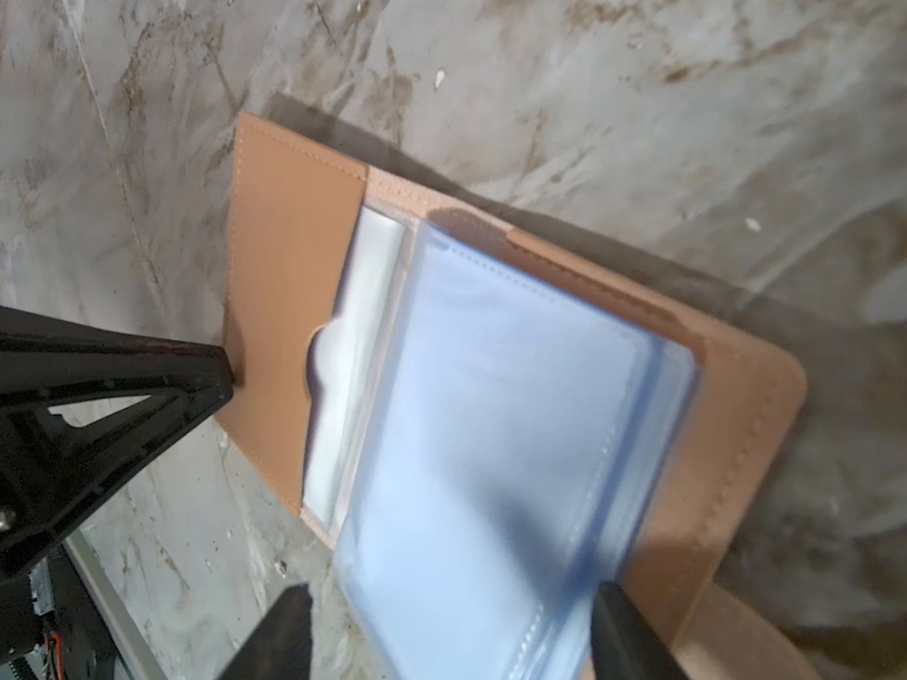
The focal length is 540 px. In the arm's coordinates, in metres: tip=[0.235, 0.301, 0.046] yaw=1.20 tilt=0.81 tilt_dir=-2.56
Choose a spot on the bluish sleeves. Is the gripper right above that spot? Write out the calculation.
Bluish sleeves: pixel (490, 429)
Spot straight below the gripper: (514, 573)
Offset right in the image ≈ -0.006 m
Offset up in the image ≈ 0.027 m
Image right, in the arm's axes = (cos(yaw), sin(yaw)) = (cos(1.20), sin(1.20)) = (0.362, 0.932)
Image up, in the arm's axes = (-sin(yaw), cos(yaw)) = (-0.932, 0.362)
Move = offset right × image right + offset up × image up = -0.006 × (0.362, 0.932) + 0.027 × (-0.932, 0.362) = (-0.027, 0.004) m
Goal = tip + move = (0.235, 0.301) + (-0.027, 0.004) = (0.208, 0.305) m
Length of the move = √((-0.027)² + 0.004²) = 0.027 m
Lined up (within 0.02 m)? 0.027 ≥ 0.02, so no
